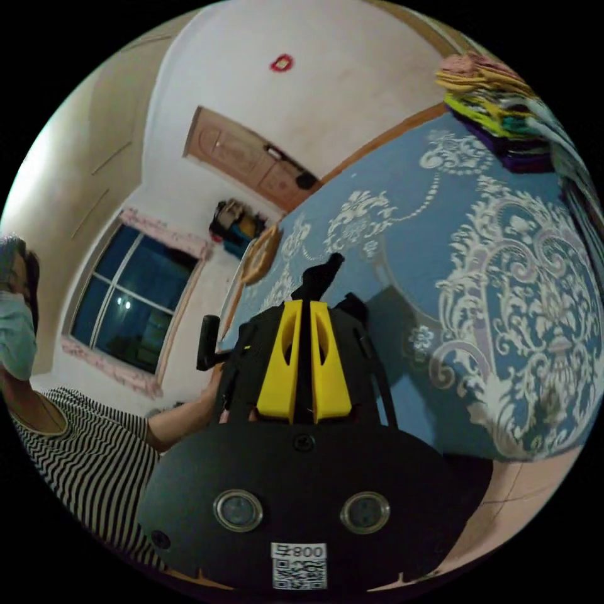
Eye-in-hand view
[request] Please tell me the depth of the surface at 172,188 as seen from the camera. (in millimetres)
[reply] 3172 mm
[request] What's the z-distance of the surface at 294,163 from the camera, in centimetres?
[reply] 285.5 cm
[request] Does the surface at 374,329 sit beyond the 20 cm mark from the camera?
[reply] yes
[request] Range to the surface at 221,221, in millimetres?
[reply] 3633 mm
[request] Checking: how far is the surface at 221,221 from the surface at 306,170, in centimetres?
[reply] 224.8 cm
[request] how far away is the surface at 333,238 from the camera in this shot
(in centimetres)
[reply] 81.1 cm
